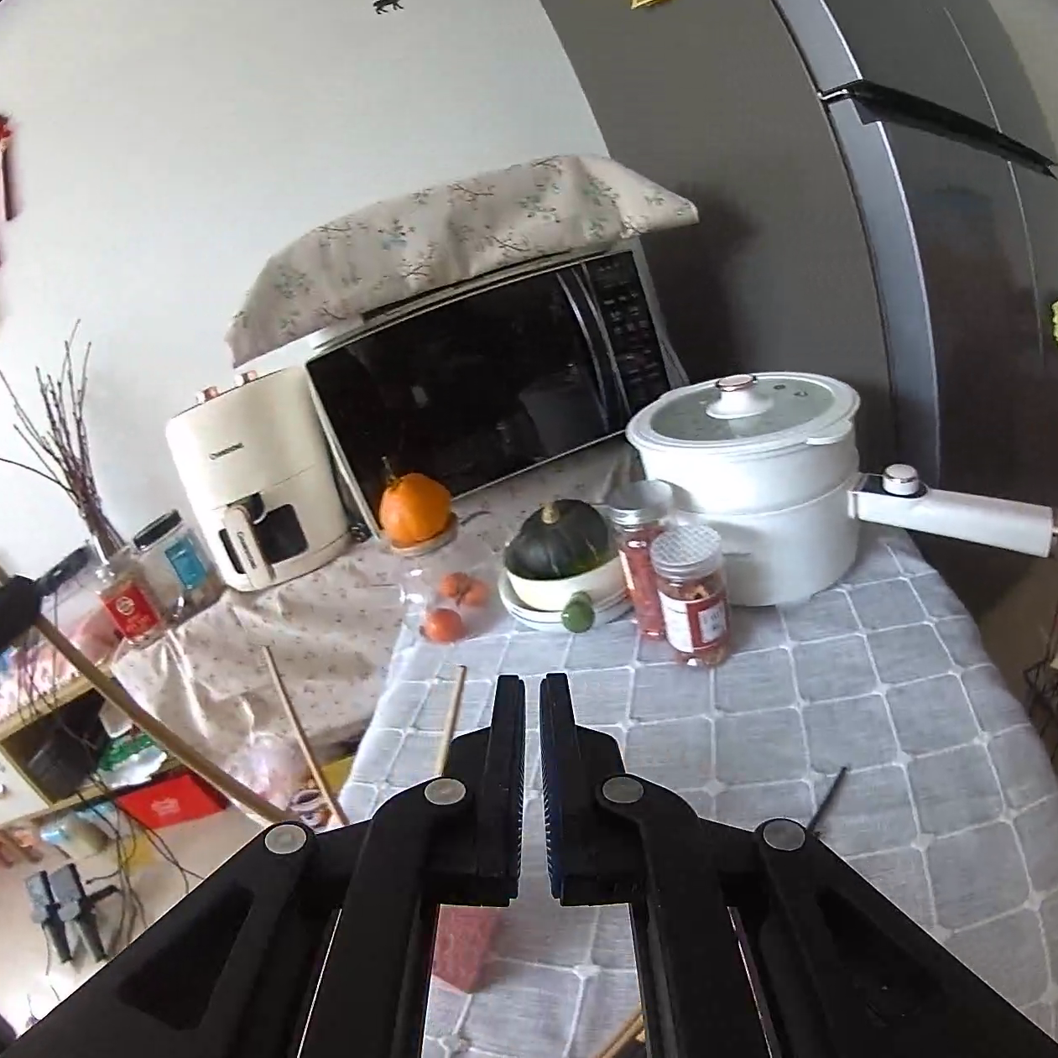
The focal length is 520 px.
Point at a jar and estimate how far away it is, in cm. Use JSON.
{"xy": [687, 555], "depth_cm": 39.2}
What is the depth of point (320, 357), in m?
0.542
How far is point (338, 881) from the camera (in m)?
0.064
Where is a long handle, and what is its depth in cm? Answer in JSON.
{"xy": [972, 518], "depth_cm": 31.7}
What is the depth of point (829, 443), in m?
0.353
